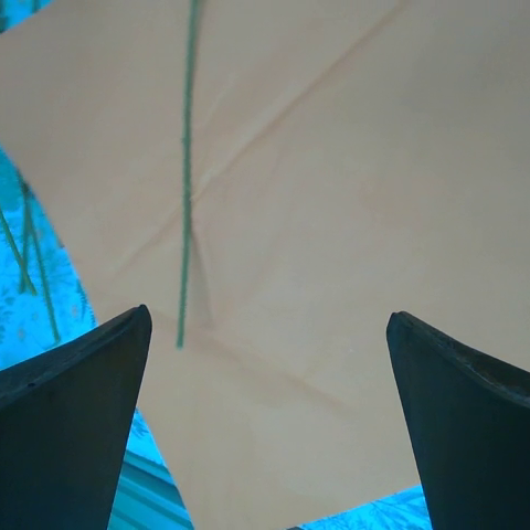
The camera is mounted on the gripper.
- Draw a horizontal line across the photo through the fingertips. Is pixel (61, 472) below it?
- Yes.
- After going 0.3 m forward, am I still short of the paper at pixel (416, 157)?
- No.
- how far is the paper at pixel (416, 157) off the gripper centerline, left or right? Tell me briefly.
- 0.096 m to the right to line up with the paper at pixel (416, 157).
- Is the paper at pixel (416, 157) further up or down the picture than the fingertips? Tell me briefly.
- The paper at pixel (416, 157) is further up in the picture.
